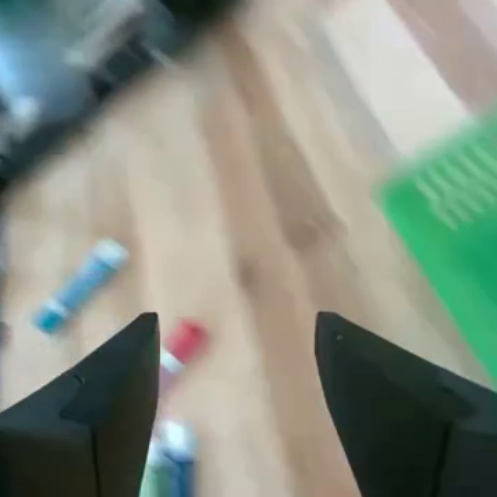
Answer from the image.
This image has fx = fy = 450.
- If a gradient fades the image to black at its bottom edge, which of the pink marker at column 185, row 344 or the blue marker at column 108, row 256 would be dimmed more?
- The pink marker.
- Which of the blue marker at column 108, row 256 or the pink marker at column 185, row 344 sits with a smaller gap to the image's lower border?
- The pink marker.
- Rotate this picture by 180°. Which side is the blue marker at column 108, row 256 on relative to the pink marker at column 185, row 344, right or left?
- Right.
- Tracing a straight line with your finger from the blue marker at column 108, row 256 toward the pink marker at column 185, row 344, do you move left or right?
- Right.
